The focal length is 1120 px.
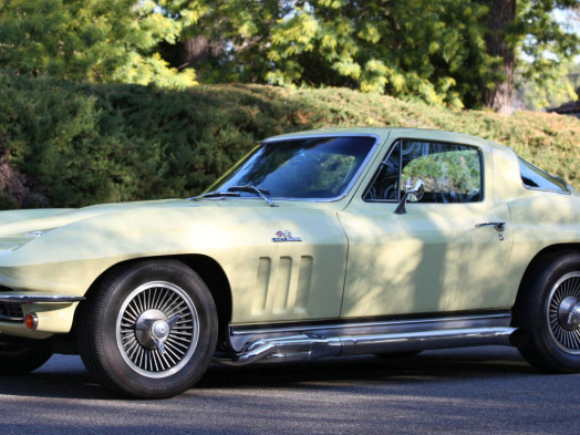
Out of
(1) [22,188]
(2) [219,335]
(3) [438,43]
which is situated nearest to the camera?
(2) [219,335]

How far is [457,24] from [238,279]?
17.5m

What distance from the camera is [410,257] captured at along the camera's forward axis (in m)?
7.49

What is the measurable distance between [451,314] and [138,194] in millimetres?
6959

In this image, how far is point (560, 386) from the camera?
7524 mm

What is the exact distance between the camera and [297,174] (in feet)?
25.3

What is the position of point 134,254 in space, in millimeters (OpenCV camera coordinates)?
(-883, 207, 6367)

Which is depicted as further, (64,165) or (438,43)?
(438,43)

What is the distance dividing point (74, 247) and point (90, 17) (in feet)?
48.3

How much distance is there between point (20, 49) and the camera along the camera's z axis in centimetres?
1794

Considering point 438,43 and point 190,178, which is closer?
point 190,178

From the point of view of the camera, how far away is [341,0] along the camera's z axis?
22.8 metres

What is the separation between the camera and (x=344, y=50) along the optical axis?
74.3 feet

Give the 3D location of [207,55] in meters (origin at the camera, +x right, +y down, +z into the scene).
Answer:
(-1.94, -3.80, 26.26)

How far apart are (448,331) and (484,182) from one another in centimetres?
123

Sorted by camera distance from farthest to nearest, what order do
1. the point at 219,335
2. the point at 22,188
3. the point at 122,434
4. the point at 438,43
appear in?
the point at 438,43 > the point at 22,188 > the point at 219,335 > the point at 122,434

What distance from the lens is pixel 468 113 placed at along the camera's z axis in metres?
17.9

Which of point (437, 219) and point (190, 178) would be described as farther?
point (190, 178)

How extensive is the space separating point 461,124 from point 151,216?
1126cm

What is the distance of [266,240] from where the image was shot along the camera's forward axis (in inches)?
270

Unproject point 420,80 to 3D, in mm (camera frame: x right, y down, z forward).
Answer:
(2686, -2835, 23175)

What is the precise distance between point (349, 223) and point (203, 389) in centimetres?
143

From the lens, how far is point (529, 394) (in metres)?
7.16
